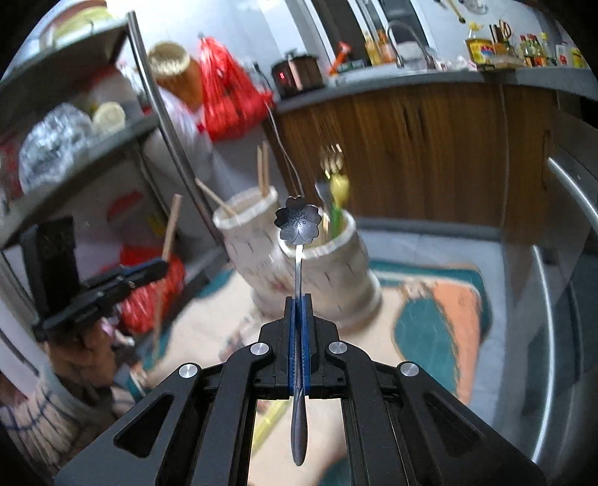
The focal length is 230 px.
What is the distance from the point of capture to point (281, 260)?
0.806ft

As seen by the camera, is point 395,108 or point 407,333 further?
point 395,108

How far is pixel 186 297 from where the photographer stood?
55.3 cm

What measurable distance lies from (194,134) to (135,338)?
695mm

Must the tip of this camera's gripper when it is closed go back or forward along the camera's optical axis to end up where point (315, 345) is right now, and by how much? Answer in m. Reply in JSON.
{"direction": "back", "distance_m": 0.047}

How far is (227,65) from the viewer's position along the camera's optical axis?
0.764m

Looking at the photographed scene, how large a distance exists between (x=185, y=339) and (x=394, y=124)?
39.79 inches

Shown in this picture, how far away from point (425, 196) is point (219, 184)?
0.973m

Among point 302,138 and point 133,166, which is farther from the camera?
point 302,138

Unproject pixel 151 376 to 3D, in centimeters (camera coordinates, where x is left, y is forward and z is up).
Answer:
(23.8, 27.0, -20.7)

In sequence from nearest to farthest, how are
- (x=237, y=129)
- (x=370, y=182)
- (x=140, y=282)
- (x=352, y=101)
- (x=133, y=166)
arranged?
1. (x=140, y=282)
2. (x=133, y=166)
3. (x=352, y=101)
4. (x=237, y=129)
5. (x=370, y=182)

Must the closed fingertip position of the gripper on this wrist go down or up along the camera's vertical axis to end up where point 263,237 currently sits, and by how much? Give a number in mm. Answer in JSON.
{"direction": "up", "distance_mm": 47}

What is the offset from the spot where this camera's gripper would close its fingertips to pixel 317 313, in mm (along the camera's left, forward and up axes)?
(-20, 129, -40)

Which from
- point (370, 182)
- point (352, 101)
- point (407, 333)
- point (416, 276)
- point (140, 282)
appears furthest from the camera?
point (370, 182)

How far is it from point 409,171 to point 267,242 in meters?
0.912

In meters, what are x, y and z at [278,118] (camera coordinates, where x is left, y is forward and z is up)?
(0.112, 1.087, 0.685)

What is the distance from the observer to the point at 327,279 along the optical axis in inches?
8.47

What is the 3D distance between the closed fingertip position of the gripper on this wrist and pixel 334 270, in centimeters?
9.1

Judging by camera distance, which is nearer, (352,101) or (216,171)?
(352,101)

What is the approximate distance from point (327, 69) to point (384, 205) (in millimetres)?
1115

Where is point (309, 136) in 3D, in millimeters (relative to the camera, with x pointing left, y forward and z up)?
(-50, 1073, 559)

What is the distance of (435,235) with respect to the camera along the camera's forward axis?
1045 millimetres

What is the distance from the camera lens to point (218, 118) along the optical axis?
2.831 ft

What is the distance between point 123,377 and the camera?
27.5cm

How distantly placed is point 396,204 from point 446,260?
370mm

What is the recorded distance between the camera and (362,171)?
104.9 centimetres

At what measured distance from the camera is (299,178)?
4.235 ft
